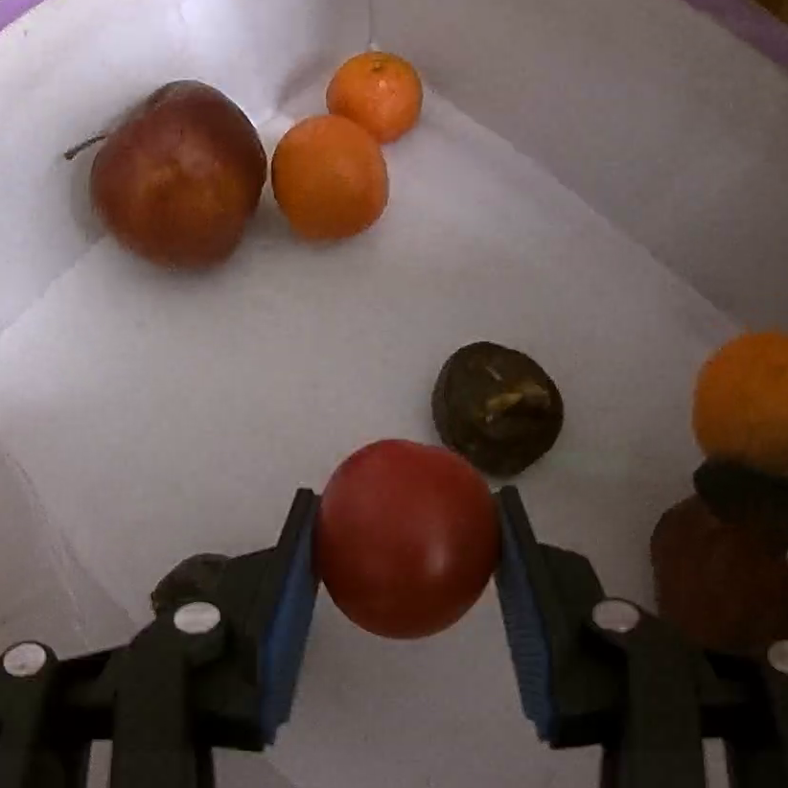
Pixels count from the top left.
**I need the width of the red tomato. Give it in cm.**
3.4 cm.

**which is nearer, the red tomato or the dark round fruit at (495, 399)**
The red tomato.

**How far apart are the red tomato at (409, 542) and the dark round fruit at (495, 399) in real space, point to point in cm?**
8.9 cm.

